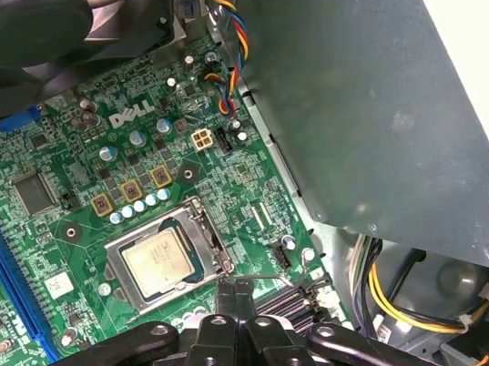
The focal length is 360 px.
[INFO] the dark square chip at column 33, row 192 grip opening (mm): 17
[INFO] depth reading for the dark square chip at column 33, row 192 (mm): 204
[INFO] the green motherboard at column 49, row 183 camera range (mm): 206
